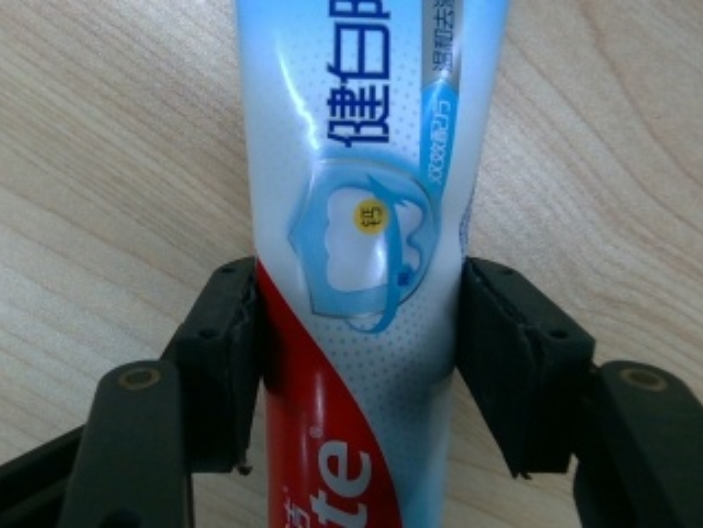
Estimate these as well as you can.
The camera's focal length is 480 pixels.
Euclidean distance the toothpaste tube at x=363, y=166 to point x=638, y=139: 7.5 centimeters
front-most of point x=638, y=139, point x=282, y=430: point x=282, y=430
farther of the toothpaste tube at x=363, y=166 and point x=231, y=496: point x=231, y=496
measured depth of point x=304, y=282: 7.2 centimeters
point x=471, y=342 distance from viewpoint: 8.6 centimeters
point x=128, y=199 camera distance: 10.2 centimeters
